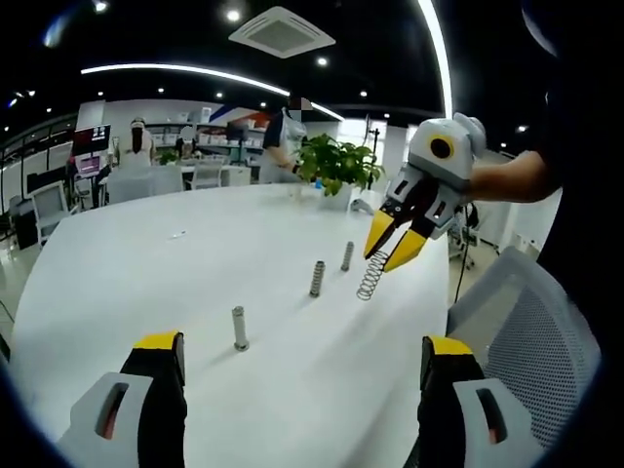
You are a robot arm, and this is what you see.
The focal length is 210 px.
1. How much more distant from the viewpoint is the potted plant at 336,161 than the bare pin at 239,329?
Around 24.7 in deeper.
